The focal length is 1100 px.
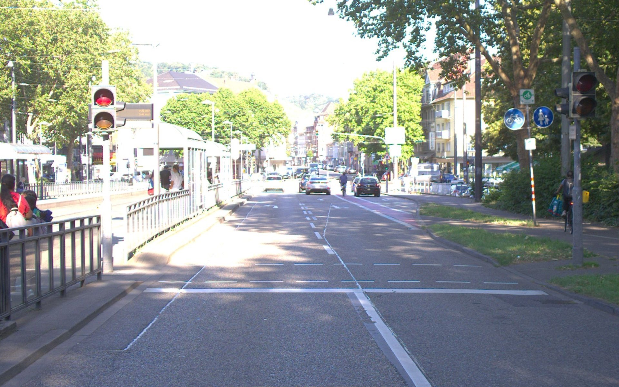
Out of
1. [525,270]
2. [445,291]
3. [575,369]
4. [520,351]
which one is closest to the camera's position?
[575,369]

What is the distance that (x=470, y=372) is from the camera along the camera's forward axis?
912 centimetres

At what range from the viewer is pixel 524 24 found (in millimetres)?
44772

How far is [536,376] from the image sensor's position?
29.5ft

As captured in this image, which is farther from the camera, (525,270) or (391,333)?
(525,270)

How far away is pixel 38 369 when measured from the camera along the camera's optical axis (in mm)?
9179

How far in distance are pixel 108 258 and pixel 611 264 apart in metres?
8.45

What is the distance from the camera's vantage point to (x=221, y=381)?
8.64 metres

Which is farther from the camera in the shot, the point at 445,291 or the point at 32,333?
the point at 445,291

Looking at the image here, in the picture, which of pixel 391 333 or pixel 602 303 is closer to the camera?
pixel 391 333

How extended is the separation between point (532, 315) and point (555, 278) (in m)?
4.69

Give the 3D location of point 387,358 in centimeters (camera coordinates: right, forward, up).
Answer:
(71, 979, -149)

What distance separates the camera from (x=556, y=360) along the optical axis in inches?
384

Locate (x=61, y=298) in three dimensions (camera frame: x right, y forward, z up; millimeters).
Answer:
(-3106, 13921, -1364)

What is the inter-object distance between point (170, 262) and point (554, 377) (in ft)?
39.9

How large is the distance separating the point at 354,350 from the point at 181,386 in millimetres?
2314

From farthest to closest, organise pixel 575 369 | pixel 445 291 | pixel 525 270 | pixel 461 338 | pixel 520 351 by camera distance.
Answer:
pixel 525 270 > pixel 445 291 > pixel 461 338 > pixel 520 351 > pixel 575 369

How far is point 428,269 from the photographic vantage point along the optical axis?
1929cm

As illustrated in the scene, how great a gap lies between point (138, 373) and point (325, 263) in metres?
11.5

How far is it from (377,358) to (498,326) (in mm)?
2560

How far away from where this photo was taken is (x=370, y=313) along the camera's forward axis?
13070 mm

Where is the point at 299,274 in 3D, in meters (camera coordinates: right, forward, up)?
(-0.12, 18.37, -1.40)

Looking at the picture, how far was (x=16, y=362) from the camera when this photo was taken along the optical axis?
29.9 ft
